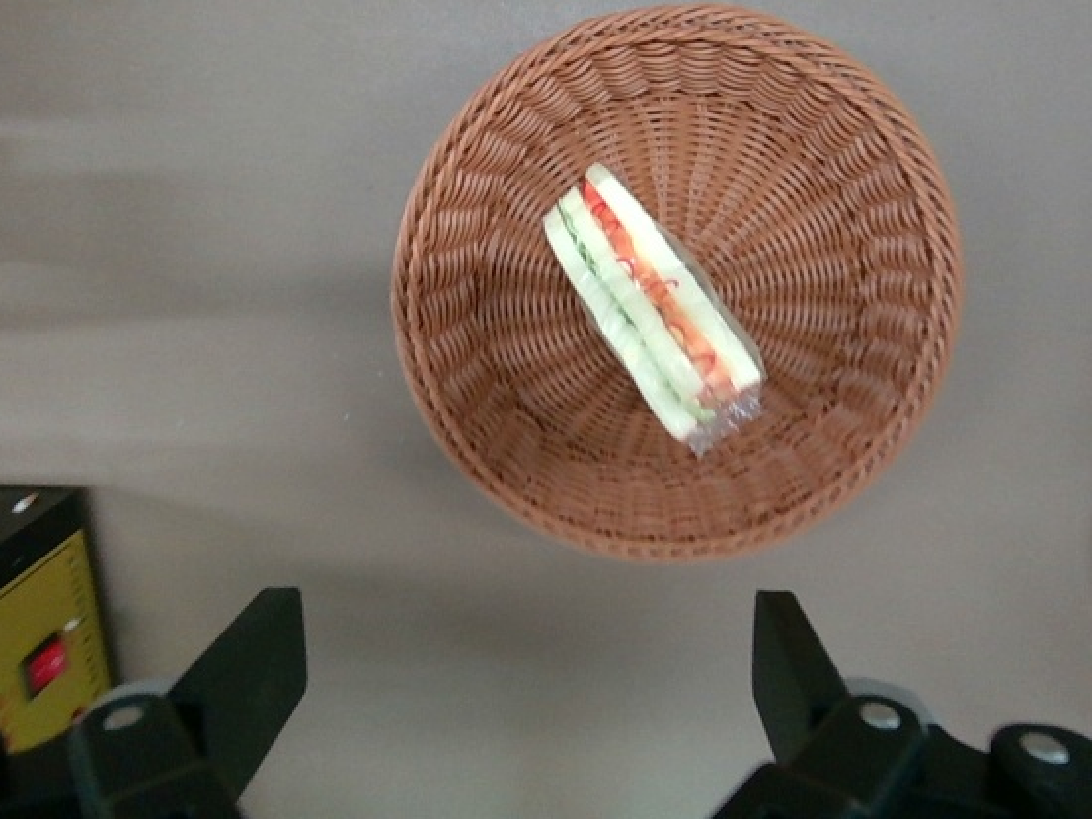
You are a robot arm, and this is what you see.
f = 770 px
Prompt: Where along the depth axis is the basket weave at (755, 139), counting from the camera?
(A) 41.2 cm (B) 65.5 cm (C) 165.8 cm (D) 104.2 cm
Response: (A) 41.2 cm

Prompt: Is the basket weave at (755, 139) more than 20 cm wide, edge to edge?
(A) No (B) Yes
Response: (B) Yes

